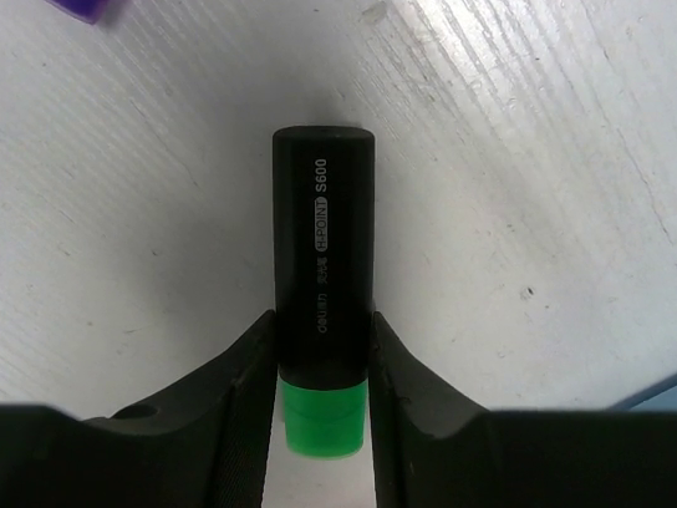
the green cap at pixel (x=325, y=422) vs point (x=401, y=382) nearer ... point (x=401, y=382)
point (x=439, y=11) vs point (x=397, y=253) closest ... point (x=439, y=11)
spatial distance point (x=576, y=169) to the green cap at pixel (x=325, y=422) (millimetres) ... 97
range to point (x=576, y=169) (millimetres) ... 126
lens-to-point (x=239, y=75) distance (millimetres) ... 115
depth of point (x=407, y=395) (millimetres) ... 85
point (x=530, y=174) depth (millimetres) ... 127
